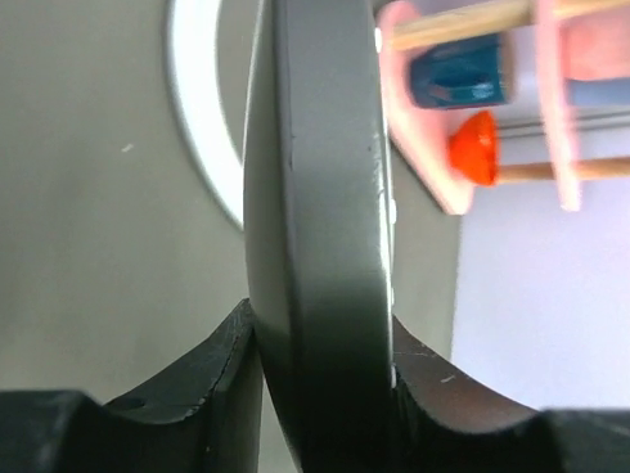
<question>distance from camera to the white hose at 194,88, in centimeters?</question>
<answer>The range from the camera to the white hose at 194,88 is 31.8 centimeters.</answer>
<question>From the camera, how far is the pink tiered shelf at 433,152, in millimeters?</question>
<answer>In camera coordinates, the pink tiered shelf at 433,152 has a depth of 690 millimeters.</answer>
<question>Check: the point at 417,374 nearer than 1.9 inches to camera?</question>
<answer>No</answer>
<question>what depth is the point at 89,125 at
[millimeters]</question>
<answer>From where the picture was taken, the point at 89,125 is about 266 millimeters away.</answer>
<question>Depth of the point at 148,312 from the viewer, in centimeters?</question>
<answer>Measured from the camera, the point at 148,312 is 29.9 centimeters away.</answer>
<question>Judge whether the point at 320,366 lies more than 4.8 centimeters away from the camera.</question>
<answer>Yes</answer>
